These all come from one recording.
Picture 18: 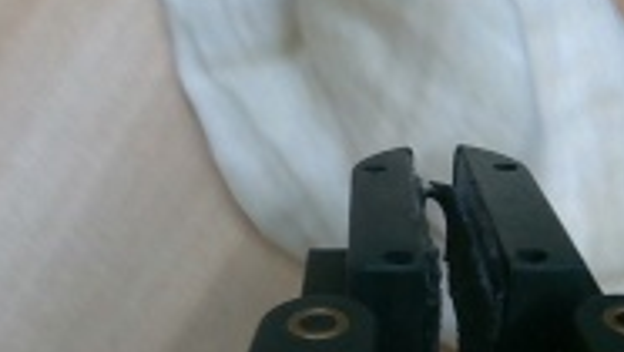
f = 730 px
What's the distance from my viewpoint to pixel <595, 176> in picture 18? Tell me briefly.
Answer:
Looks like 17 cm.
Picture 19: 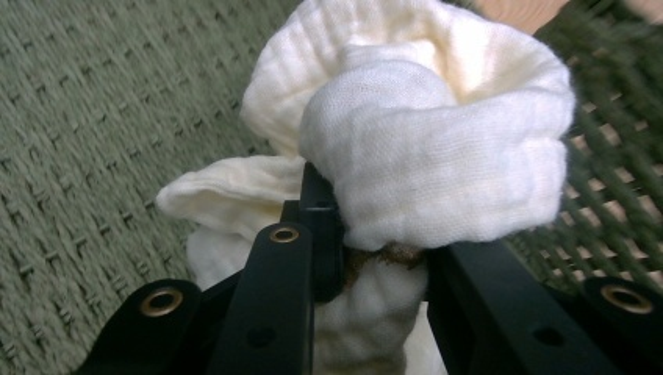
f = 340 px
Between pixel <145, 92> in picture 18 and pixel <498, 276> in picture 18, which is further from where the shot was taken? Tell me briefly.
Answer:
Pixel <145, 92> in picture 18 is the more distant one.
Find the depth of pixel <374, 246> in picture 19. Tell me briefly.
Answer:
It's about 8 cm away.
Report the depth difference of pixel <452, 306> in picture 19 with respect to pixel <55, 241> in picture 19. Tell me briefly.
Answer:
-7 cm.
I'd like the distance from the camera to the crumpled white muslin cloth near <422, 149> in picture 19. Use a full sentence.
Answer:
The crumpled white muslin cloth near <422, 149> in picture 19 sits about 7 cm away.
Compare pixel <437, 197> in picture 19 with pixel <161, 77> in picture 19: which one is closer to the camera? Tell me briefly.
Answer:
Pixel <437, 197> in picture 19 is nearer the lens.
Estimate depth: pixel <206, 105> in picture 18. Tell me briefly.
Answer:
Looks like 18 cm.
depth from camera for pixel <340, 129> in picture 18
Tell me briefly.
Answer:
I'd say 17 cm.
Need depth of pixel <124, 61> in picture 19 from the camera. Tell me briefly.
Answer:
It's about 17 cm away.
